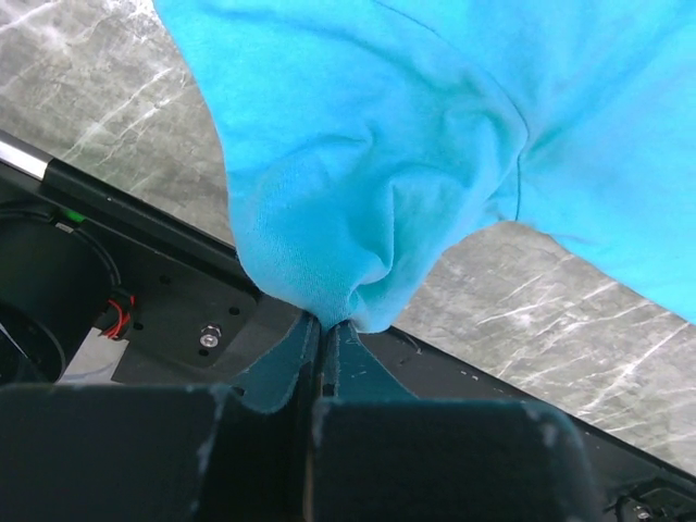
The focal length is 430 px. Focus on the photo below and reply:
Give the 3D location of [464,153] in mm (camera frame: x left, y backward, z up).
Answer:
(-54, -192, 50)

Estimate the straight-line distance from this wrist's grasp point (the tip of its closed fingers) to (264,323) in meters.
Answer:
0.11

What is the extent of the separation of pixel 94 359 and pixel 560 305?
0.29 meters

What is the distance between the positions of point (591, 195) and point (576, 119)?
4.2 cm

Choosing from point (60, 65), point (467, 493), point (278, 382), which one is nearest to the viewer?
point (467, 493)

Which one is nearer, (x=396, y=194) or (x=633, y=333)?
(x=396, y=194)

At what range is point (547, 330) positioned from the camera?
273 mm

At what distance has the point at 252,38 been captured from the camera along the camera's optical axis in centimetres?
16.6

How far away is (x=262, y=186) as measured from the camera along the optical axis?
0.19 metres

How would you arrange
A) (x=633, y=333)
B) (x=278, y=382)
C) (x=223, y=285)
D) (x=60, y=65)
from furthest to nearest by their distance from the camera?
1. (x=633, y=333)
2. (x=223, y=285)
3. (x=60, y=65)
4. (x=278, y=382)

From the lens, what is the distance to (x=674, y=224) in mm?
228

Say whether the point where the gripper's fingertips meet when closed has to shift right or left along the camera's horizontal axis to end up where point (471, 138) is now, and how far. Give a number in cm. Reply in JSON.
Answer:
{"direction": "right", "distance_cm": 6.2}

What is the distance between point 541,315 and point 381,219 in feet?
0.46

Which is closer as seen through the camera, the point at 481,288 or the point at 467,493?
the point at 467,493

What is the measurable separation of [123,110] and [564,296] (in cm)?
25.5

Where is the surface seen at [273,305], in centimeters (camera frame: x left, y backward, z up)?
(4.2, -24.6, -2.4)

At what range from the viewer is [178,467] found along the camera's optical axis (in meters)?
0.03

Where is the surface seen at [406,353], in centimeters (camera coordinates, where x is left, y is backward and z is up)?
(-3.9, -27.6, -5.9)

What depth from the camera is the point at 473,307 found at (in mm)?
258

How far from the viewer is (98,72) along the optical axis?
0.17 meters

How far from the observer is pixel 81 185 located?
0.652 feet

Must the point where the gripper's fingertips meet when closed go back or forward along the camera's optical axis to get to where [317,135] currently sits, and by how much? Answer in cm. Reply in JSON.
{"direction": "forward", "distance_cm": 3.9}

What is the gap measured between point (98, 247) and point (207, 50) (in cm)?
10.6

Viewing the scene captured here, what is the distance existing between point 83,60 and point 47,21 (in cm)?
1.6

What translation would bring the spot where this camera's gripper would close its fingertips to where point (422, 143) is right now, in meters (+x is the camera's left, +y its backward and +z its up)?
(-0.040, -0.043, 0.072)

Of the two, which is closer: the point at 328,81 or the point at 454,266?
the point at 328,81

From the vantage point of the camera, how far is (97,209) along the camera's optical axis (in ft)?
0.68
